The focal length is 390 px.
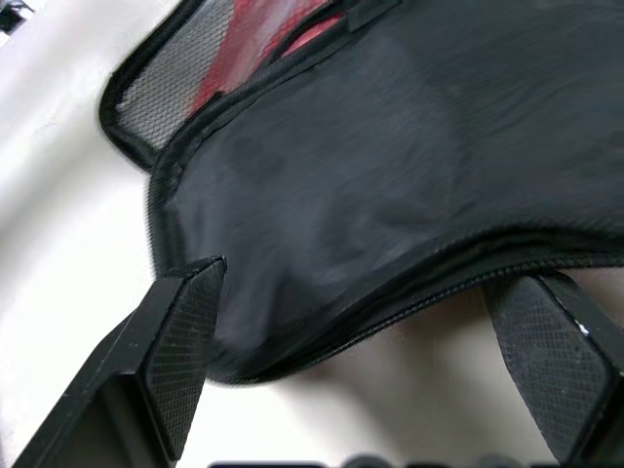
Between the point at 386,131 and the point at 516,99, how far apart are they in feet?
0.131

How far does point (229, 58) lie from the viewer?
219 mm

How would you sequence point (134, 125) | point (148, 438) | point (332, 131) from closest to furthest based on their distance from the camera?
point (148, 438) → point (332, 131) → point (134, 125)

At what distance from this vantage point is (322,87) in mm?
159

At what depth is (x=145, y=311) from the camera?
0.072 meters

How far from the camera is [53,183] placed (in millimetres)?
261

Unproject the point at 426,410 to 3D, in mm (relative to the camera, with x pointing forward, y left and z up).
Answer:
(103, -32, -48)

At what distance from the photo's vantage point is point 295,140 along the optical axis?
151 mm

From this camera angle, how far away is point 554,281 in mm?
77

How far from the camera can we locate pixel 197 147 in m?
0.174

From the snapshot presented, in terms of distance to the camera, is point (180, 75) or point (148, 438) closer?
point (148, 438)

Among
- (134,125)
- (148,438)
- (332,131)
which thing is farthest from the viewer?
(134,125)

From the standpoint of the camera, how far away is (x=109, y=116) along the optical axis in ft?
0.780

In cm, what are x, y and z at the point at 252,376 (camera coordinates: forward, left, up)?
(10.6, 1.5, -4.0)

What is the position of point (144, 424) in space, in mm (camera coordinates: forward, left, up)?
(64, 27, -32)

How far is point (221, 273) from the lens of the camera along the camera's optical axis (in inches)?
4.05

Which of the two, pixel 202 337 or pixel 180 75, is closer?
pixel 202 337

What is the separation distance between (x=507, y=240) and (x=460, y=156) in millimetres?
37

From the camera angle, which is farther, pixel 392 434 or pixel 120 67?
pixel 120 67

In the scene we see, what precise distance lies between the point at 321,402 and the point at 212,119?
127 mm

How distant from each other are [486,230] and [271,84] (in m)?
0.121

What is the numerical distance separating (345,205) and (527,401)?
0.072 m

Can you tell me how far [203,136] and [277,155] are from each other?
4.5cm
